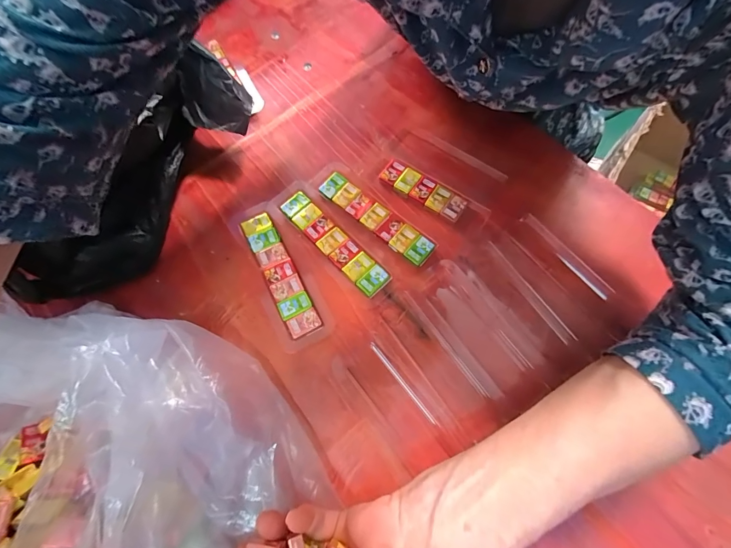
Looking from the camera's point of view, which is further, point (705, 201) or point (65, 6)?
point (705, 201)

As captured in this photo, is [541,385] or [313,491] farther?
[541,385]

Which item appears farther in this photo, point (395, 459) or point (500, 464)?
point (395, 459)

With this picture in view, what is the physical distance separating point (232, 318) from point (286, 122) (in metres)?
0.211

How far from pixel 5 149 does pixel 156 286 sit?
16.5 cm

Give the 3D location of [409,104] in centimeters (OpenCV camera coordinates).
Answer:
(4.6, -18.2, 36.8)

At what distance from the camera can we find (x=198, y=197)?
13.08 inches

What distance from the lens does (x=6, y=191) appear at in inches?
6.10

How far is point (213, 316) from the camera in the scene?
11.38 inches

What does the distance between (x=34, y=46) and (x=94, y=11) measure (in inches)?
1.10

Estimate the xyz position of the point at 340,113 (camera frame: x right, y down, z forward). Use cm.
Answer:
(-2.7, -17.0, 36.2)

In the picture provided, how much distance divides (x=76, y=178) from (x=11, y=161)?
0.104ft

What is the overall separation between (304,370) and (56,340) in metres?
0.156

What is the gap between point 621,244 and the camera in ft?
0.992

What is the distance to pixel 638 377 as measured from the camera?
182 millimetres

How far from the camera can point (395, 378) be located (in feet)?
0.880

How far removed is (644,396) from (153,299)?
13.60 inches

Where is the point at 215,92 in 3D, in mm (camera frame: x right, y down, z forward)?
(-134, -162, 307)

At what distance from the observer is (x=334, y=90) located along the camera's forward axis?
375 mm

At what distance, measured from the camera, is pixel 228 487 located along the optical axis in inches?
8.83

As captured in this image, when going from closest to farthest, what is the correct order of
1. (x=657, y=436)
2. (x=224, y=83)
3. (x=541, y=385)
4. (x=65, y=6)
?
1. (x=65, y=6)
2. (x=657, y=436)
3. (x=541, y=385)
4. (x=224, y=83)

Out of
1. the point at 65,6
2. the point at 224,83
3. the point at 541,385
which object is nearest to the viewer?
the point at 65,6

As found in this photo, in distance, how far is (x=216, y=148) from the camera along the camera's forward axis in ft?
1.159
